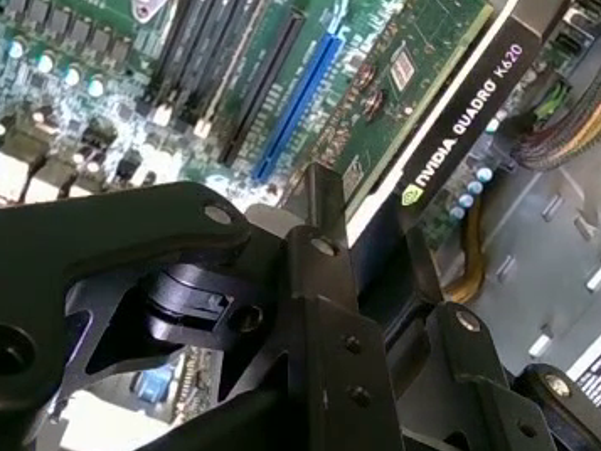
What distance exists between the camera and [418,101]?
127 mm

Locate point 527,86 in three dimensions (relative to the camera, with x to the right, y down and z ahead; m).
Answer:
(0.113, -0.069, 0.329)

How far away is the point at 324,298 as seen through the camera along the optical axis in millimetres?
103

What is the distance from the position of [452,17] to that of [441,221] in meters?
0.259

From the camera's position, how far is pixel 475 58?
122 millimetres

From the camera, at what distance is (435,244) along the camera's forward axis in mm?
389

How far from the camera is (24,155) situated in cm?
34.7

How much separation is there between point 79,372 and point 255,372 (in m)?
0.028

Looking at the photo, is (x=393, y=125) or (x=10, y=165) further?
(x=10, y=165)

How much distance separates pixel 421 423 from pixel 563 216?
224 millimetres

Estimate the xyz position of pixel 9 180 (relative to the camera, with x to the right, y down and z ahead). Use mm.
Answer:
(-148, -23, 346)

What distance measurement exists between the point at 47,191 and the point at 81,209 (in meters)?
0.275

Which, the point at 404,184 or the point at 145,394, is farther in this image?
the point at 145,394

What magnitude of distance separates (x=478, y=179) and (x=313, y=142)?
0.302 feet

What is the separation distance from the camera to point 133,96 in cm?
35.2

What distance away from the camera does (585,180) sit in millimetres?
296

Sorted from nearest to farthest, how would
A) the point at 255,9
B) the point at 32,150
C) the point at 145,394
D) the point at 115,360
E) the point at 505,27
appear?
the point at 115,360 < the point at 505,27 < the point at 145,394 < the point at 255,9 < the point at 32,150

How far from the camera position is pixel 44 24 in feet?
1.098

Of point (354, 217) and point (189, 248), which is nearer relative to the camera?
point (189, 248)

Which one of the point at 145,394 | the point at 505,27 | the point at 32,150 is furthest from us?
the point at 32,150

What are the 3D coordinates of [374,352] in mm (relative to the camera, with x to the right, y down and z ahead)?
(10, 18, 92)

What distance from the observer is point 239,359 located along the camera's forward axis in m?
0.117

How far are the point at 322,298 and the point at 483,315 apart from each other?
9.70 inches
